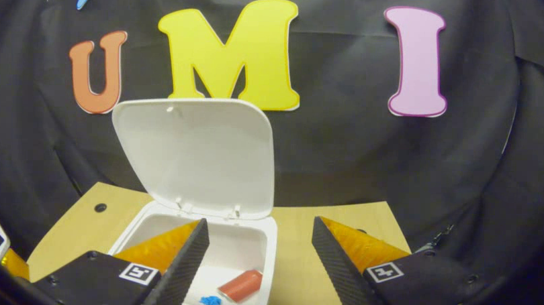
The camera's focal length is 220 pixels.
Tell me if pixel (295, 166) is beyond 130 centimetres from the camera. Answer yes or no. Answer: no
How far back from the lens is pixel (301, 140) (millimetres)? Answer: Approximately 521 millimetres.
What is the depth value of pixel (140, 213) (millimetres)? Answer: Estimated at 265 millimetres.
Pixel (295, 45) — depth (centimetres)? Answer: It's about 41.4 centimetres away.
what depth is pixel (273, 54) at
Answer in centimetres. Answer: Somewhere near 42.9 centimetres.
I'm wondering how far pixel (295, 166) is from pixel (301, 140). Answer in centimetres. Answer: The distance is about 8.3 centimetres.
